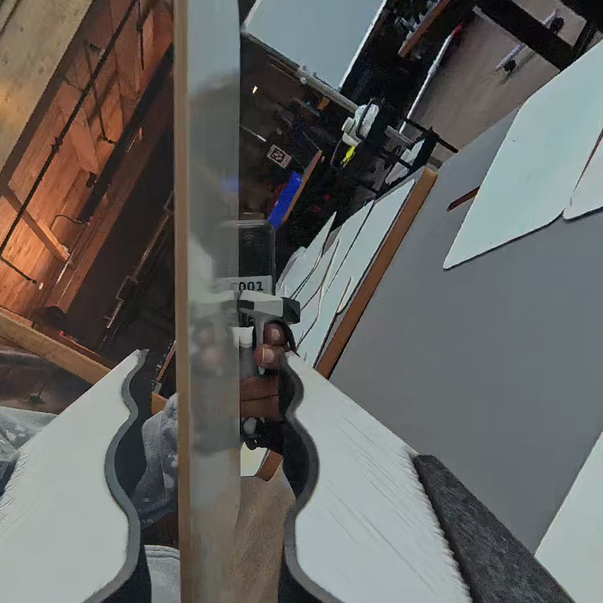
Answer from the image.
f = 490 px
(1) Which one is deeper in the image, the spot at (584, 116) or the spot at (501, 8)?
Solution: spot at (501, 8)
(2) What's the distance to the spot at (399, 81) from the camera position in m? Number only.
Solution: 3.4
(3) what is distance of the spot at (289, 232) to the camera
(in m) Number only.
Solution: 5.2
(4) How far from the spot at (455, 523) is the spot at (206, 244) in m? Number only.
Solution: 0.1
(5) Judging by depth only, is the spot at (206, 244) nearer to the viewer than the spot at (455, 523)?
Solution: No.
